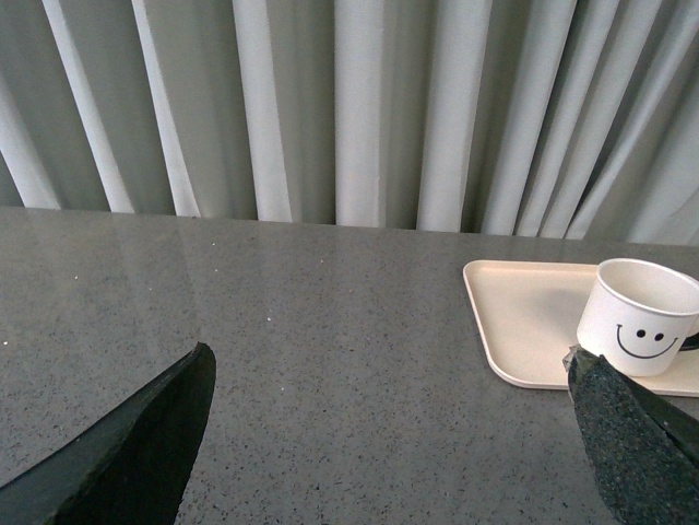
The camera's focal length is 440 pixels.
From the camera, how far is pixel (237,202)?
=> ~75.5 cm
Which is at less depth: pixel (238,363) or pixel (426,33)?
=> pixel (238,363)
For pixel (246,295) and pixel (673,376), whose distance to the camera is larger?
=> pixel (246,295)
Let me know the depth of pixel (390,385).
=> ~41.5 cm
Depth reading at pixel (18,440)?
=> ~35.9 cm
